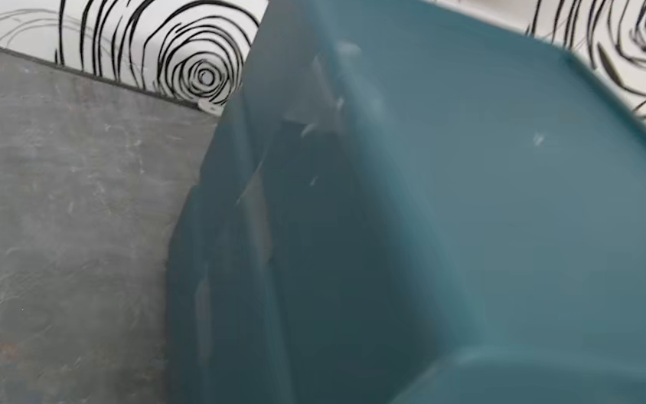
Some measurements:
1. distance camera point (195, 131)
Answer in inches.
approx. 19.6 in
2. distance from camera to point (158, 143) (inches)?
approx. 18.0 in
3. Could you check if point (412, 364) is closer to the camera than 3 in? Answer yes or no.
no
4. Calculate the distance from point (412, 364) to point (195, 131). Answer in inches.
approx. 15.9 in
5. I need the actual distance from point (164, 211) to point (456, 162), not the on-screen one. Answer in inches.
approx. 11.2 in
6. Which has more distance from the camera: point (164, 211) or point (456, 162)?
point (164, 211)
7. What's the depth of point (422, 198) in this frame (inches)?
approx. 6.2 in
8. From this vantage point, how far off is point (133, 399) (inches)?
approx. 11.7 in
